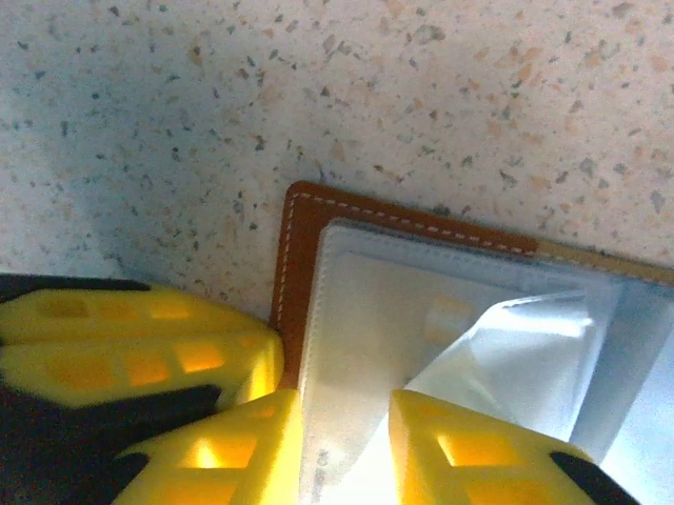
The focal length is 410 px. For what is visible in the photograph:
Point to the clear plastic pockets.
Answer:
(379,316)

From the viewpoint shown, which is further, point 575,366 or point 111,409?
point 575,366

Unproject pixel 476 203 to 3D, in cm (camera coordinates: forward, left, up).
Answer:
(9.1, -3.1, 1.2)

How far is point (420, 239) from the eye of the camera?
0.10m

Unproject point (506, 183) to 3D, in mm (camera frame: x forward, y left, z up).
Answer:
(88, -36, 16)

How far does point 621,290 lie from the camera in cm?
8.9

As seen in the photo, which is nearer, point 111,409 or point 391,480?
point 111,409

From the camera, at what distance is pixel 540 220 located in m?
0.09

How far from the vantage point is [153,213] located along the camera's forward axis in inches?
4.54

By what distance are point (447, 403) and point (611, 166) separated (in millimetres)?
58

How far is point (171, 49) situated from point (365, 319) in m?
0.08

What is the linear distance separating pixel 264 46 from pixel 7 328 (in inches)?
3.09

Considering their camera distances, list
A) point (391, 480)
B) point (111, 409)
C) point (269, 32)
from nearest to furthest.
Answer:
1. point (111, 409)
2. point (269, 32)
3. point (391, 480)

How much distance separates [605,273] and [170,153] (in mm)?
108

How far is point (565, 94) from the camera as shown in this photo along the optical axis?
8.0 centimetres

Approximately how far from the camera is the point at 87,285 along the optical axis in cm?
10.2

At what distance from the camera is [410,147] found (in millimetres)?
91

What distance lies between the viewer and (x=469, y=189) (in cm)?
9.1
